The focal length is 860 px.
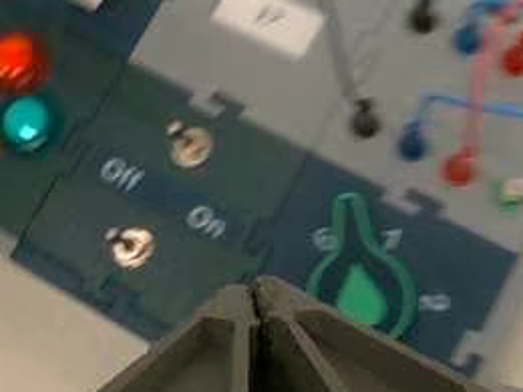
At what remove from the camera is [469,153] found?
372 mm

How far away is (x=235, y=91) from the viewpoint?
38.9 centimetres

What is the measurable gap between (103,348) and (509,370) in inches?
8.24

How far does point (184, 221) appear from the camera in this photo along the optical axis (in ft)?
1.240

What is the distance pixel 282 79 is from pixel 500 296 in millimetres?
132

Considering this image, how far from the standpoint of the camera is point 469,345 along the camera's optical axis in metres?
0.357

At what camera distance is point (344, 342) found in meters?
0.111

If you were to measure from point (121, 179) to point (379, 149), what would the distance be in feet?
0.378

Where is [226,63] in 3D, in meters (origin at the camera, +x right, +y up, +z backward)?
(-0.017, 0.062, -0.393)

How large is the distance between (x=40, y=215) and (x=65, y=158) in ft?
0.095

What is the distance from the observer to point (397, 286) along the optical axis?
358 mm

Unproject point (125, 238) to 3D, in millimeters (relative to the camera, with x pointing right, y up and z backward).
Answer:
(-60, -18, -376)

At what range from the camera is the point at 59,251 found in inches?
14.98

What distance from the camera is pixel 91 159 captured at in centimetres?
38.9

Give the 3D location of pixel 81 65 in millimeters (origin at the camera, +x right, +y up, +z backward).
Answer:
(-86, 62, -400)

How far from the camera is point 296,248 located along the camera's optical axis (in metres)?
0.371

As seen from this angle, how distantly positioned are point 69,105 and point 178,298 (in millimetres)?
105

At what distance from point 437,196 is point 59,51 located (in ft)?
0.616
